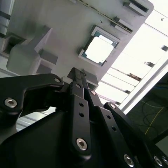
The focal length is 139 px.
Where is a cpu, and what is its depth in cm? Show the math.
Position in the image: (99, 49)
Endpoints: (92, 60), (106, 38)
Apparent size = √((106 - 92)² + (60 - 38)²) = 26 px
Physical size ≈ 4.8 cm
Distance = focal length · physical size / apparent size = 139 · 4.8 / 26 = 25.7 cm
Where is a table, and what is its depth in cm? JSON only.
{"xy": [151, 46], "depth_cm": 27.3}
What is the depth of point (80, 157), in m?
0.058
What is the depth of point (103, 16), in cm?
24.4
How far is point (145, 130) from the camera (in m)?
1.543
